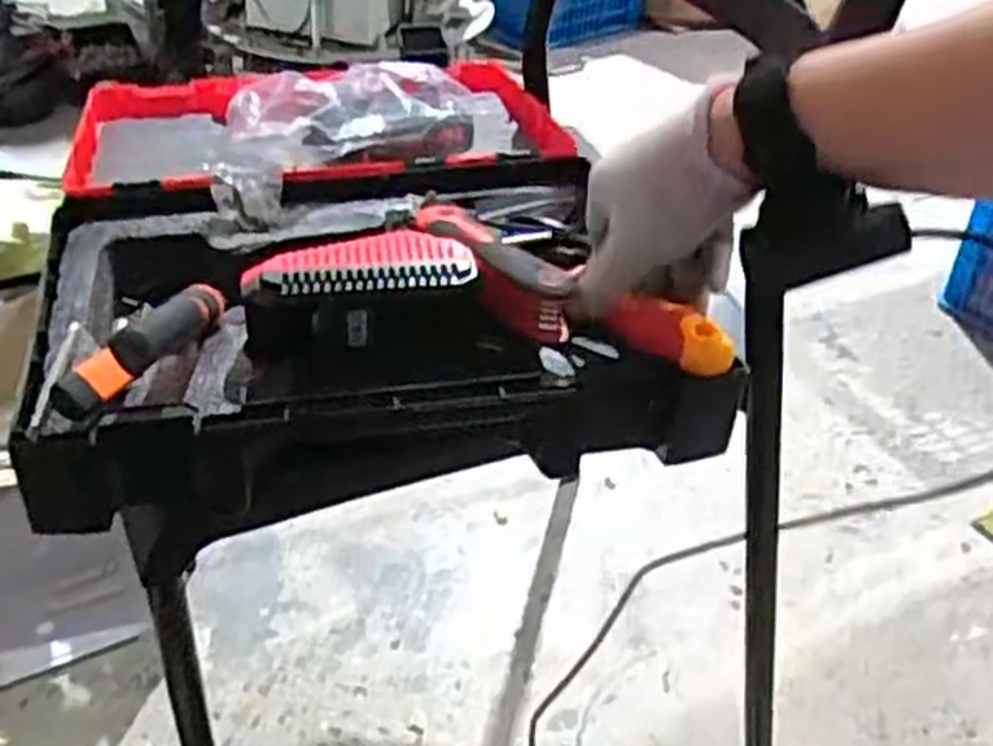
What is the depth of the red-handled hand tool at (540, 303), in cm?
56.5
